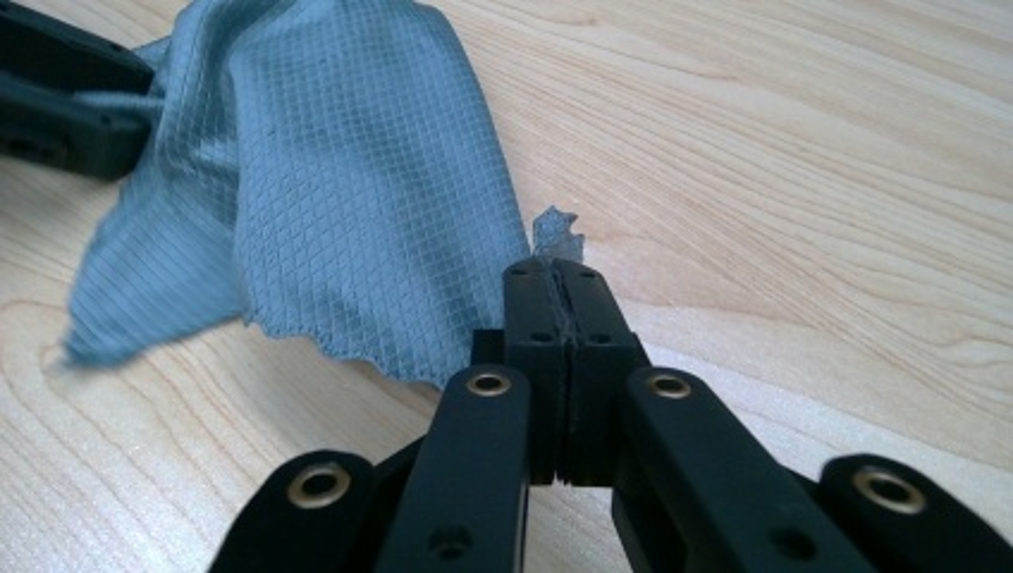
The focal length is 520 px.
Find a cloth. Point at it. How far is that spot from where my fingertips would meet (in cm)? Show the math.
Where the fingertips would meet: at (546, 316), depth ~ 11.2 cm
Cloth: at (314, 218), depth ~ 12.7 cm
Ahead = object depth - fingertip depth = 12.7 - 11.2 = 1.5 cm
Right of the fingertips ~ -5.6 cm
Down from the fingertips ~ -2.3 cm
Distance = sqrt(ahead**2 + right**2 + down**2) = sqrt(1.5**2 + (-5.6)**2 + (-2.3)**2) = 6.2 cm
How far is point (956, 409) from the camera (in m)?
0.137
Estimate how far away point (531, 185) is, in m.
0.174
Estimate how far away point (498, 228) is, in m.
0.147
